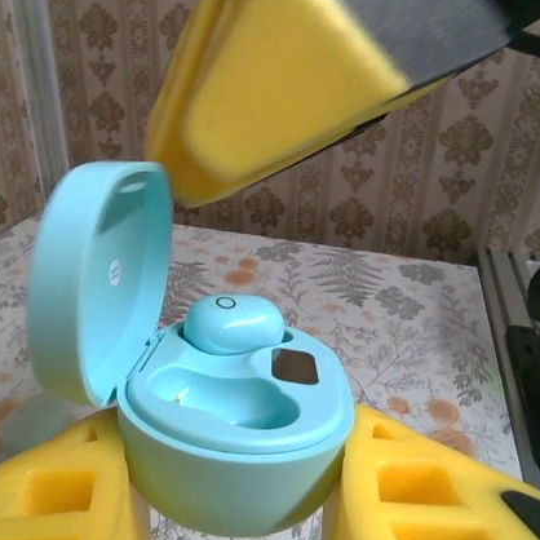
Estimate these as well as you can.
From where the picture was taken, the light-blue charging case seen at (x=235, y=438) is about 6.8 cm away.
At its longest, the seated earbud seen at (x=224, y=324) measures roughly 2.1 cm.
